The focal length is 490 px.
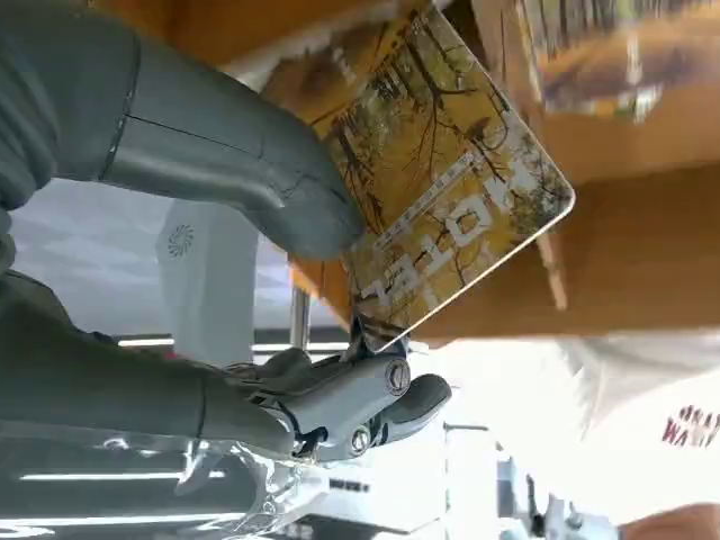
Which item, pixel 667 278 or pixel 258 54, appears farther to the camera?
pixel 667 278

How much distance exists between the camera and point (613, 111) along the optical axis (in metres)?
0.168

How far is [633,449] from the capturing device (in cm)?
64.1

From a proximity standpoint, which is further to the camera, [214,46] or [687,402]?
[687,402]

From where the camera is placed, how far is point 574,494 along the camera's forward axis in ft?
2.158

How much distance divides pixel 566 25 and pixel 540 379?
22.18 inches

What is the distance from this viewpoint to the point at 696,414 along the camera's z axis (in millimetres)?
640

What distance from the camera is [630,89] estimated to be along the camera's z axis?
0.158 m

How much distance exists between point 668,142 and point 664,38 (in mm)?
42

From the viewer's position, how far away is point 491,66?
120 mm

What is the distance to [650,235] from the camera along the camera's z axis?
180mm

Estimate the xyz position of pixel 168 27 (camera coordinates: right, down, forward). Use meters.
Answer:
(-0.060, -0.076, 0.150)

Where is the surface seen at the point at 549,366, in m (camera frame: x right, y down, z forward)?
(0.246, 0.125, 0.636)

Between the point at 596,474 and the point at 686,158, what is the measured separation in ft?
1.968

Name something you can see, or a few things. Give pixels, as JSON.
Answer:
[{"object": "yellow card", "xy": [444, 215]}]

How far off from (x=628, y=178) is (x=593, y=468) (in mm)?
586

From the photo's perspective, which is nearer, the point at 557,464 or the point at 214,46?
the point at 214,46

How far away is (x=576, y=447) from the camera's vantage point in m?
0.646
